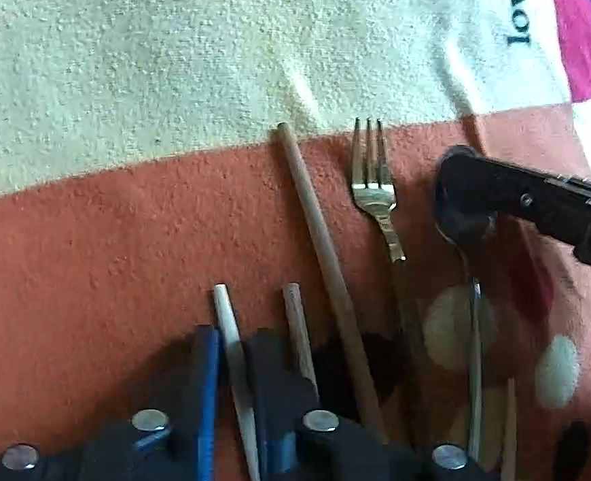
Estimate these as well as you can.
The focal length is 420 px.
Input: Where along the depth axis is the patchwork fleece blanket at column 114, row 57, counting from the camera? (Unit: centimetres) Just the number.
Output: 13.0
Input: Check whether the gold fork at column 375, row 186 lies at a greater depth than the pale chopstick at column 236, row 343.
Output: yes
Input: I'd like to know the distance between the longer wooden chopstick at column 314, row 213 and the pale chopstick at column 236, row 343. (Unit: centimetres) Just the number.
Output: 5.3
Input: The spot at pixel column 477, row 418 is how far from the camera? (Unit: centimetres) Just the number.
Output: 14.0
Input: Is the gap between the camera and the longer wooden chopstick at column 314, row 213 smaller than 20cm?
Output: yes
